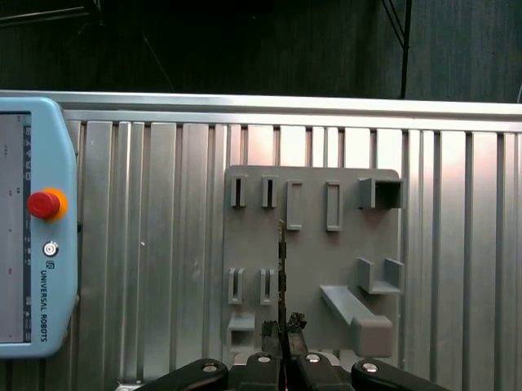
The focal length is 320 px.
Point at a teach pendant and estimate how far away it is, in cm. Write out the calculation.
Position in the image: (33, 237)
Edges: (39, 97), (39, 357)
Apparent size = 357 - 97 = 260 px
Real size ≈ 29.0 cm
Depth = focal length * real size / apparent size = 320 * 29.0 / 260 = 35.7 cm
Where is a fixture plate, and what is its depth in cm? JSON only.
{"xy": [309, 243], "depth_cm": 38.5}
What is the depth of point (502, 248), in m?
0.393
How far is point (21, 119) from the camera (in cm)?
36.3
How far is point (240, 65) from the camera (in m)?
1.229
